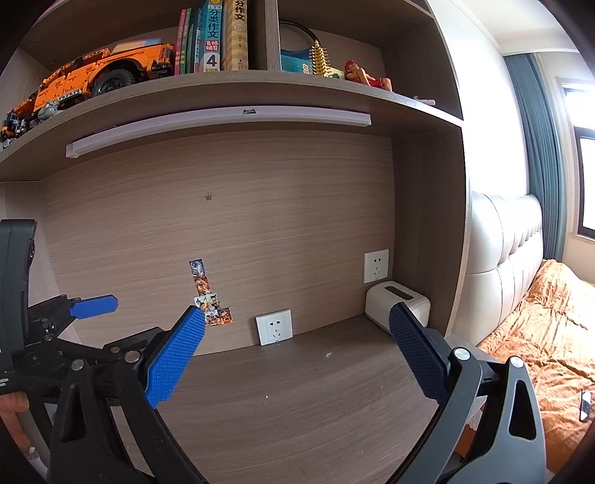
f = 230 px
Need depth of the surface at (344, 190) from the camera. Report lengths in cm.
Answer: 51.6 centimetres
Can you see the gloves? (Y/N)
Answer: N
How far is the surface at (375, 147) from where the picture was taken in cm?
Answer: 51.9 centimetres
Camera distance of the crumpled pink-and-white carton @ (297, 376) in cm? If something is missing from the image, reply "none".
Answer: none
